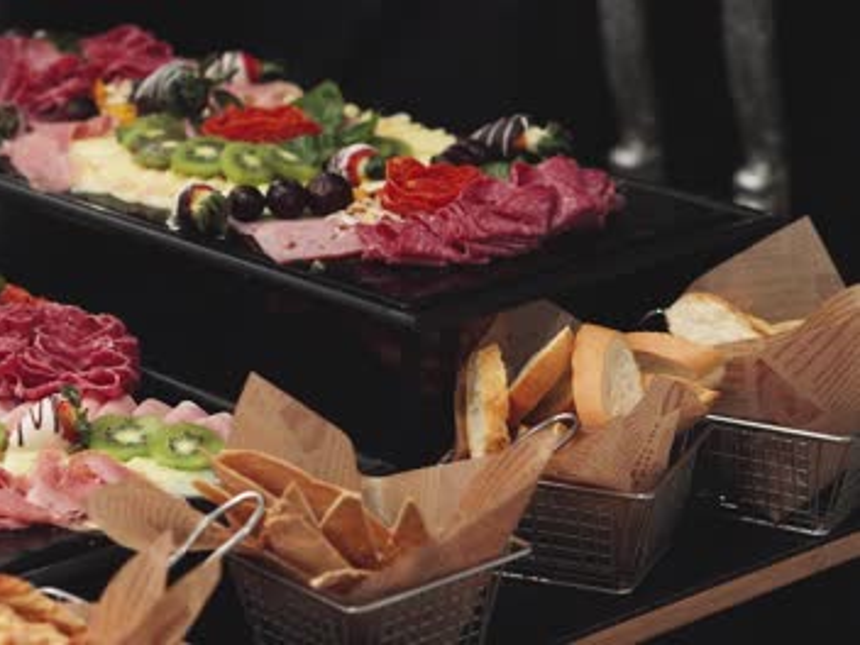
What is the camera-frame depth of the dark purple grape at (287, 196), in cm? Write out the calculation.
Opposite edges: (265, 199), (308, 199)
Physical span parallel to the image plane ≈ 6.5 cm
Apparent span = 308 - 265 = 43 px
Focal length ≈ 2290 px
Depth = focal length * physical span / apparent span = 2290 * 6.5 / 43 = 346.2 cm
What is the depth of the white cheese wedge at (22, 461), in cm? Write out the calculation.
Opposite edges: (2, 461), (36, 461)
Physical span parallel to the image plane ≈ 4.3 cm
Apparent span = 36 - 2 = 34 px
Depth = focal length * physical span / apparent span = 2290 * 4.3 / 34 = 289.6 cm
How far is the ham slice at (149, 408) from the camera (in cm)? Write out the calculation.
Opposite edges: (136, 406), (171, 409)
Physical span parallel to the image plane ≈ 4.7 cm
Apparent span = sqrt((171 - 136)^2 + (409 - 406)^2) = 35 px
Depth = focal length * physical span / apparent span = 2290 * 4.7 / 35 = 307.5 cm
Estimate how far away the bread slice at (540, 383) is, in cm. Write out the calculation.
Opposite edges: (573, 336), (508, 411)
Physical span parallel to the image plane ≈ 12.5 cm
Apparent span = sqrt((573 - 508)^2 + (411 - 336)^2) = 99 px
Depth = focal length * physical span / apparent span = 2290 * 12.5 / 99 = 289.1 cm
